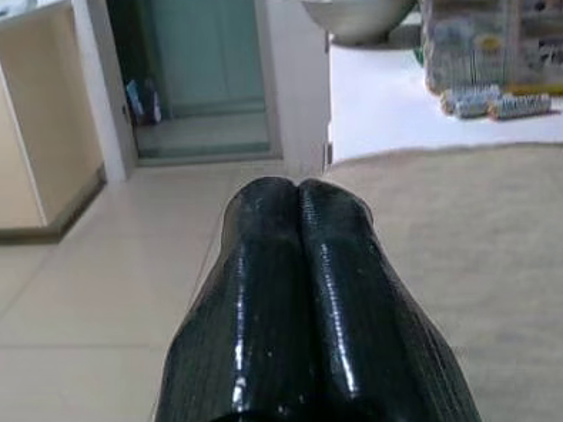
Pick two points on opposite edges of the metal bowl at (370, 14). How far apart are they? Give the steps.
Real size ≈ 12.4 cm
Edges: (310, 14), (406, 14)
Apparent size = 406 - 310 = 96 px
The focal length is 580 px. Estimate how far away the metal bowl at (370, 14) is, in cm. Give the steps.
Depth = focal length × real size / apparent size = 580 × 12.4 / 96 = 74.9 cm
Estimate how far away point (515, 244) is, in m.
0.28
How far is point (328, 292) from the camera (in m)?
0.07
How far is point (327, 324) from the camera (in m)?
0.07
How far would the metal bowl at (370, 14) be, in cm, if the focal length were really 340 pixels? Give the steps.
Depth = focal length × real size / apparent size = 340 × 12.4 / 96 = 43.9 cm
